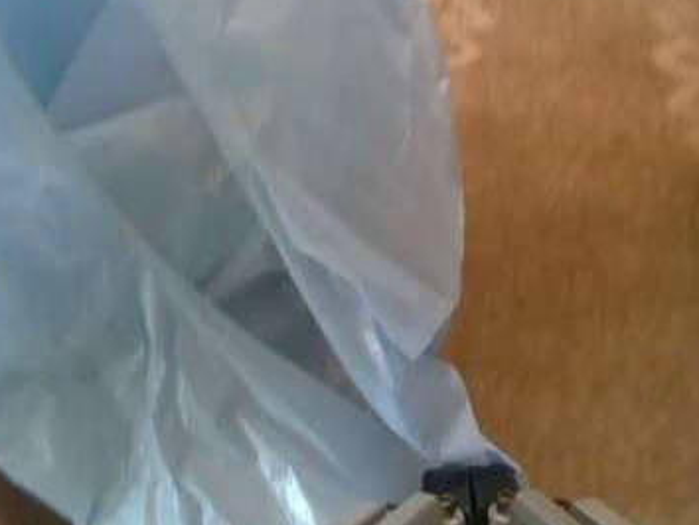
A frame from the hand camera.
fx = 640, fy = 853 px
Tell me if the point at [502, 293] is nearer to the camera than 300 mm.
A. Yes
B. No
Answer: B
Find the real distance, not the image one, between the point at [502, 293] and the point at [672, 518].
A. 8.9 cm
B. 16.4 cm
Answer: B
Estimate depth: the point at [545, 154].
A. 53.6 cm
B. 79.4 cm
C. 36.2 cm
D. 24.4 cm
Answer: A
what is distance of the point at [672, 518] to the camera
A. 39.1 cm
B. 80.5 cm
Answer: A
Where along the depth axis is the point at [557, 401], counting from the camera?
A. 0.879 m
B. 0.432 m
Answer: B
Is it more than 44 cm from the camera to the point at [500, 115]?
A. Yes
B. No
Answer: A
